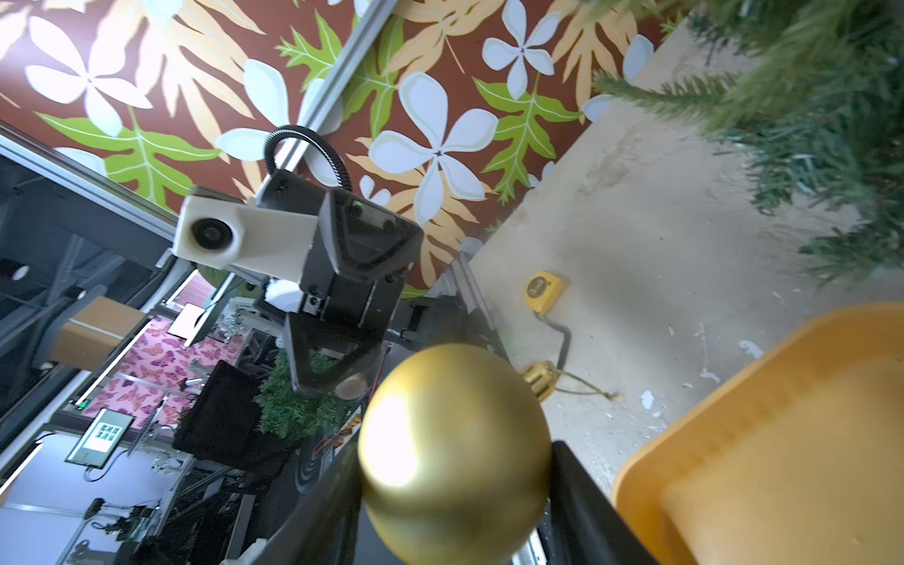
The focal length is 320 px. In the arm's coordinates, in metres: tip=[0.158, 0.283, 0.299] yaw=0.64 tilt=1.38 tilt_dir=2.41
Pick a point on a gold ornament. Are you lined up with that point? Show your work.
Gold ornament: pixel (453, 446)
Going straight down, the gripper lands at: (452, 462)
Error right in the image ~ 0.016 m
Error up in the image ~ -0.004 m
Image right, in the arm's axes = (cos(yaw), sin(yaw)) = (cos(0.64), sin(0.64)) = (0.802, 0.597)
Image up, in the arm's axes = (-sin(yaw), cos(yaw)) = (-0.597, 0.802)
Move = error right * image right + error up * image up = 0.016 * (0.802, 0.597) + (-0.004) * (-0.597, 0.802) = (0.015, 0.006) m
New position = tip + move = (0.158, 0.283) + (0.015, 0.006) = (0.173, 0.289) m
Length of the move = sqrt(0.015**2 + 0.006**2) = 0.016 m
Lined up (within 0.02 m)? 0.016 < 0.02, so yes
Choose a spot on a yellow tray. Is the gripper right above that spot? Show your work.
Yellow tray: pixel (770, 479)
Going straight down, the gripper lands at: (452, 462)
Error right in the image ~ 0.051 m
Error up in the image ~ 0.049 m, after correcting for the viewing angle (in raw pixels, the point is below the landing spot)
Image right, in the arm's axes = (cos(yaw), sin(yaw)) = (cos(0.64), sin(0.64)) = (0.802, 0.597)
Image up, in the arm's axes = (-sin(yaw), cos(yaw)) = (-0.597, 0.802)
Move = error right * image right + error up * image up = 0.051 * (0.802, 0.597) + 0.049 * (-0.597, 0.802) = (0.012, 0.070) m
New position = tip + move = (0.158, 0.283) + (0.012, 0.070) = (0.170, 0.353) m
Length of the move = sqrt(0.012**2 + 0.070**2) = 0.071 m
Lined up (within 0.02 m)? 0.071 >= 0.02, so no
